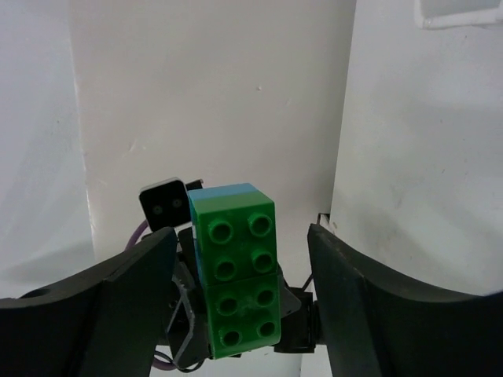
How far off is the green brick at 244,306 from whoever took this picture? Round it. Reply in plain English. Its depth is about 13 cm.
Quick check: width of the green brick at 244,306? Round it. Reply in plain English. 3 cm
